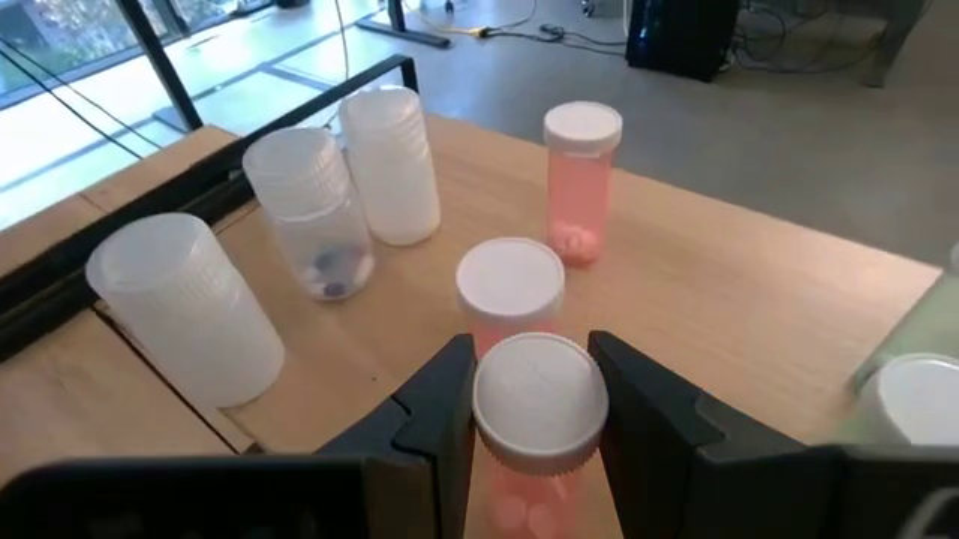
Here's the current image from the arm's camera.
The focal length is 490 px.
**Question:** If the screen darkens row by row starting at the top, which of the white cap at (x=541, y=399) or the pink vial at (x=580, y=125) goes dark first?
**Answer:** the pink vial

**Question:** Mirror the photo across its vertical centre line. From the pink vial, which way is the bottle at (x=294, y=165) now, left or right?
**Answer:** right

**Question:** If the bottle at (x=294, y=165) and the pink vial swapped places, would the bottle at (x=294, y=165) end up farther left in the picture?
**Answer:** no

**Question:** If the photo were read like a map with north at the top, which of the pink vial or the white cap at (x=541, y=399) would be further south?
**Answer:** the white cap

